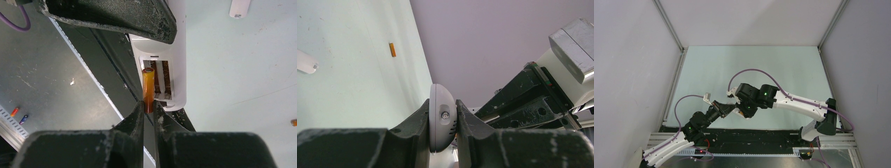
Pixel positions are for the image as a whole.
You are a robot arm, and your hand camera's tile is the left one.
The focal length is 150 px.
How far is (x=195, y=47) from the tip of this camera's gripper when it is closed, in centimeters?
18.8

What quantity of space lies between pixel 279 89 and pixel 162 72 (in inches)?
11.51

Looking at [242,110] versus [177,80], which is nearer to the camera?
[177,80]

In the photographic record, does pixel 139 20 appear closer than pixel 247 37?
Yes

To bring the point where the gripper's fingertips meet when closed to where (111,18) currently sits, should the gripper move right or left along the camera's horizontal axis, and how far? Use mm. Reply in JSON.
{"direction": "left", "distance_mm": 24}

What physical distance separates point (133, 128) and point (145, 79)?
58 millimetres

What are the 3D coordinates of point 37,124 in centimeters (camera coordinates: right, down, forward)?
(-34.6, 12.4, 45.8)

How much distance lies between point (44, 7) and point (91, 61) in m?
0.260

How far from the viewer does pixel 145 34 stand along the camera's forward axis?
3.86 inches

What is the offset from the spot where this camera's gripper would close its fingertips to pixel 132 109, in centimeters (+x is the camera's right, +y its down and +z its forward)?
(-4.2, 4.4, 22.3)

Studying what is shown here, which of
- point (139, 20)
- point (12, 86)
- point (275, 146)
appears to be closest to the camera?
point (139, 20)

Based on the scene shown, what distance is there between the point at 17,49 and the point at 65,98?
0.160 m

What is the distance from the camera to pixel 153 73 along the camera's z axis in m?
0.128

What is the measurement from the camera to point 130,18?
9.4 cm

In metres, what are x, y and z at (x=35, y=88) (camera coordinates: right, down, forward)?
(-0.308, 0.011, 0.400)

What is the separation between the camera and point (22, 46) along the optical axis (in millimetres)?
355

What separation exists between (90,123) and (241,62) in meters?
0.393

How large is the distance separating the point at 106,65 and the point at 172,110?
22.5 cm

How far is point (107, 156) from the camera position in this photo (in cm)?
3.0

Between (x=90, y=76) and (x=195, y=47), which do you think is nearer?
(x=195, y=47)

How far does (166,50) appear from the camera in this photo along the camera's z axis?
0.114 meters

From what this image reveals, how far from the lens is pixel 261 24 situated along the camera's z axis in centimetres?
25.5

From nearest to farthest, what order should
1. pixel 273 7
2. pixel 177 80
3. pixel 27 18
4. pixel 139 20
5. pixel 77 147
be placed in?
pixel 77 147, pixel 139 20, pixel 177 80, pixel 273 7, pixel 27 18

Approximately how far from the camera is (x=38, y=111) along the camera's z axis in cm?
43.3

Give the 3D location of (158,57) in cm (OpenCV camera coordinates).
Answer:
(0.8, -2.1, 12.0)

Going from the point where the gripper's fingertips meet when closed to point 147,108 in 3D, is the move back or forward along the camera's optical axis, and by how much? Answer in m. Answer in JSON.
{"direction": "back", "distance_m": 0.037}

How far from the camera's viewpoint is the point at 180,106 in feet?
0.519
